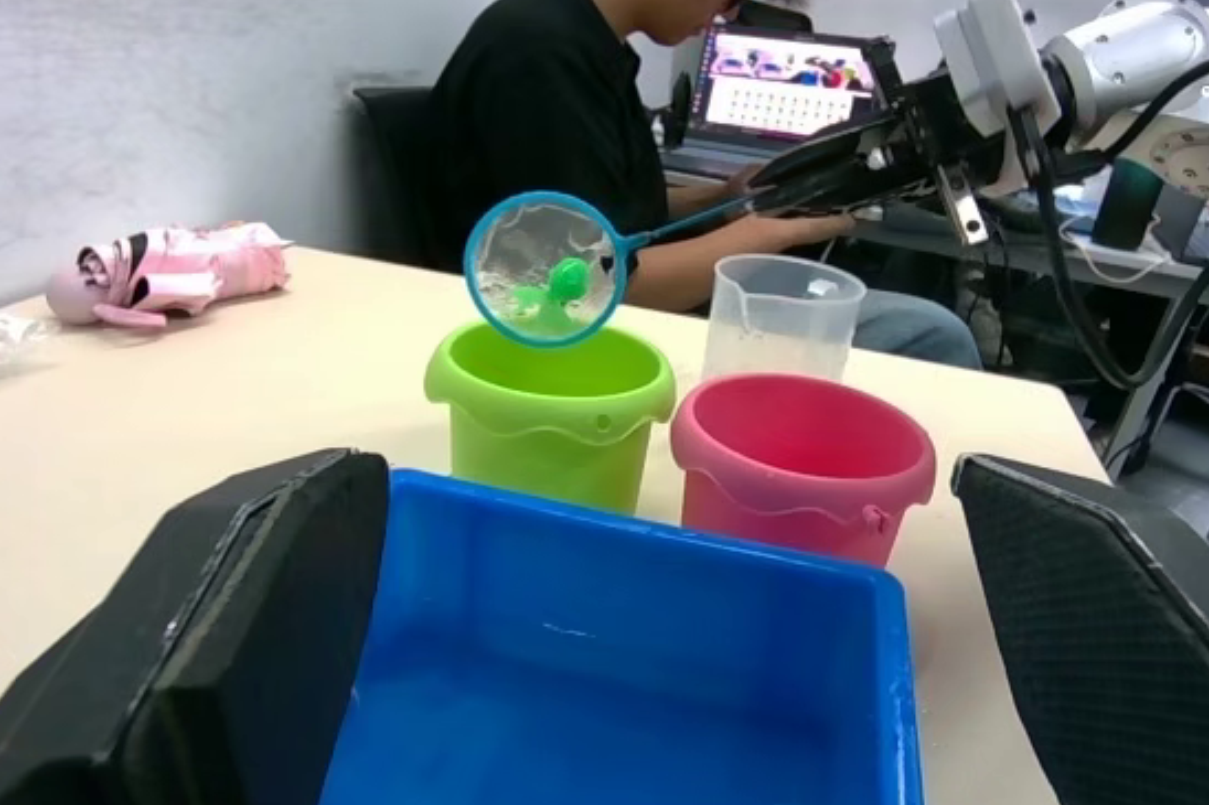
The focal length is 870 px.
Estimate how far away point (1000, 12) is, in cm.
33.6
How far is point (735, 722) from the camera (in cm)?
32.5
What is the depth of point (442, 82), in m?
1.020
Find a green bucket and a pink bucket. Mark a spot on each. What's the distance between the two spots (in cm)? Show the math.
Green bucket: pixel (550, 422), depth ~ 37.5 cm
Pink bucket: pixel (790, 433), depth ~ 42.0 cm
Gap in the image plane ~ 11.1 cm
Depth gap = 42.0 - 37.5 = 4.5 cm
Total distance = sqrt(gap in the image plane**2 + depth gap**2) = sqrt(11.1**2 + 4.5**2) = 12.0 cm
